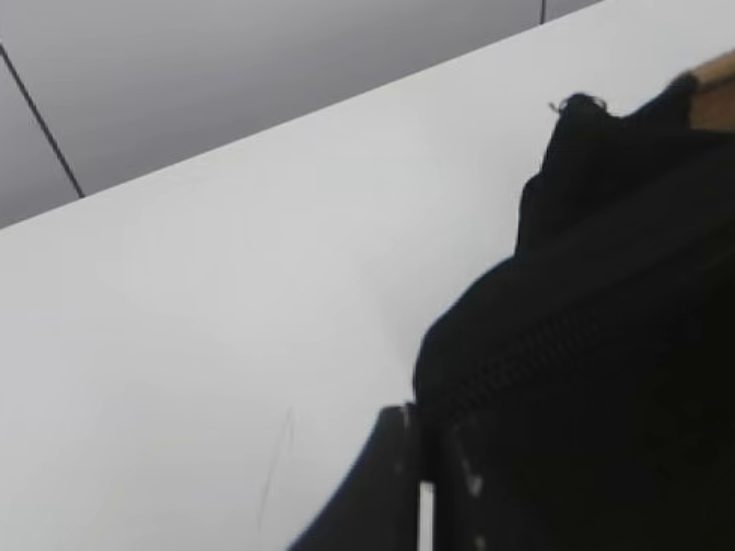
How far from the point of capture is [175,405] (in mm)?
300

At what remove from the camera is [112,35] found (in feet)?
1.383

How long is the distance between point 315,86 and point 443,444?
1.418 feet

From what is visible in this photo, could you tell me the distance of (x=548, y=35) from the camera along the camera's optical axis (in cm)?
43.9

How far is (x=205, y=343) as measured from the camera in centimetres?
31.9

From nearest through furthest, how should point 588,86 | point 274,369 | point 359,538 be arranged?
1. point 359,538
2. point 274,369
3. point 588,86

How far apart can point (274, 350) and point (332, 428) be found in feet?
0.151

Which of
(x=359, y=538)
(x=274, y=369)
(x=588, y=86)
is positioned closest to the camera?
(x=359, y=538)

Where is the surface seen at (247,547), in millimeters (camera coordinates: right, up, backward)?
(-40, -92, -256)

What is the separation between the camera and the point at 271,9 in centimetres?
45.5

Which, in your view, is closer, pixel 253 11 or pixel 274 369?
pixel 274 369

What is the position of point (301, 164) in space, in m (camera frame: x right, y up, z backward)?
(-0.034, 0.058, -0.390)

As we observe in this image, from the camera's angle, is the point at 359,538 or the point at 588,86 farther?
the point at 588,86

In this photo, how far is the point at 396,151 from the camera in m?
0.389

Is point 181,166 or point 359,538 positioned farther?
point 181,166

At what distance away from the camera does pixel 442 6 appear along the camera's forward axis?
508 millimetres

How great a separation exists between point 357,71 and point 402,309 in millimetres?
250

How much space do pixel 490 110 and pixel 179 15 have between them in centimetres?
18.6

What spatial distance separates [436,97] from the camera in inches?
16.34

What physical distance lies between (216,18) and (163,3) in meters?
0.032

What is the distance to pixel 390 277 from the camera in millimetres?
330

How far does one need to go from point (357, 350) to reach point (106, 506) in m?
0.108

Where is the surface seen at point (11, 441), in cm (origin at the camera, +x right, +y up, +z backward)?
(-13.8, -6.5, -30.1)
